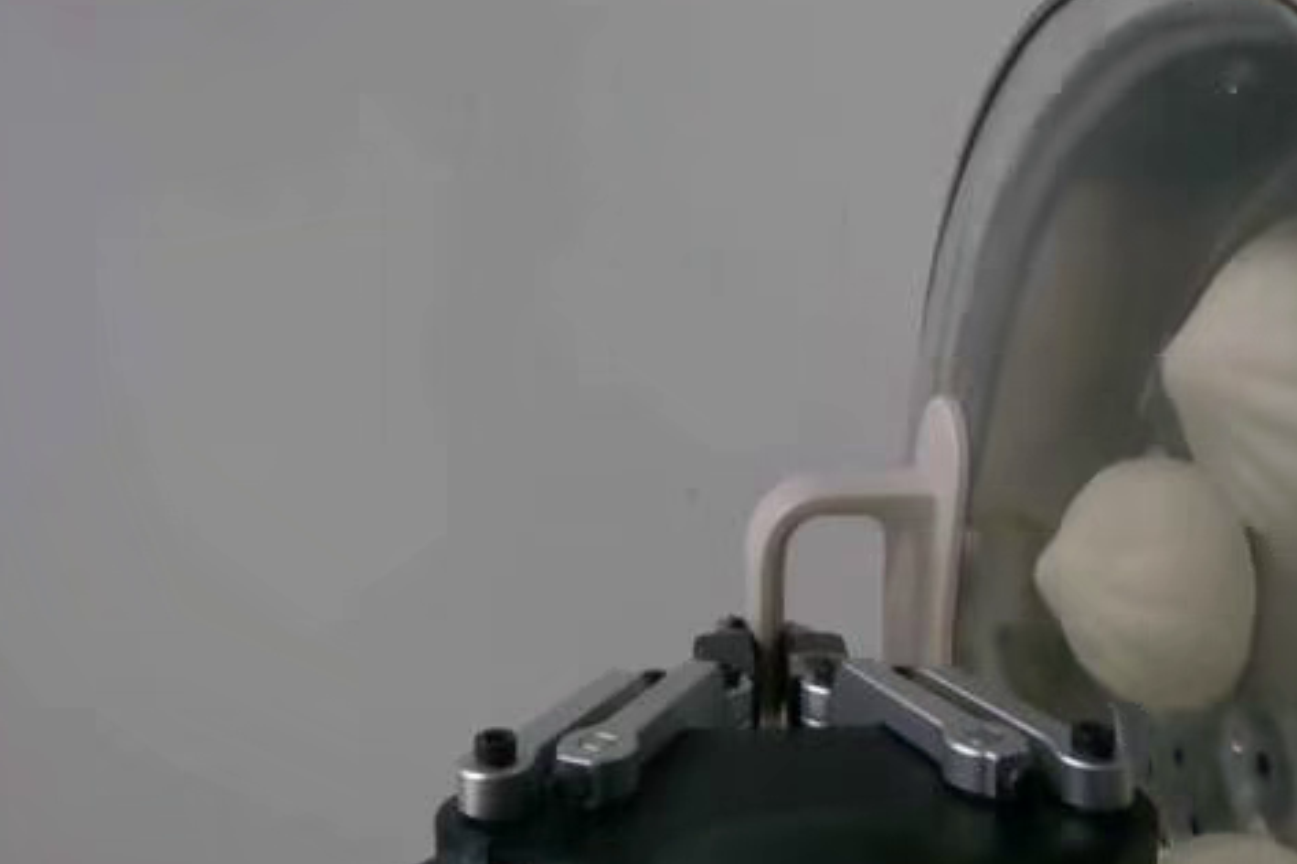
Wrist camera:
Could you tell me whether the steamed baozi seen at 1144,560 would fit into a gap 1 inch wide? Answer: no
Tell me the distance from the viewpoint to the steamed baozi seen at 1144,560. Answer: 10 inches
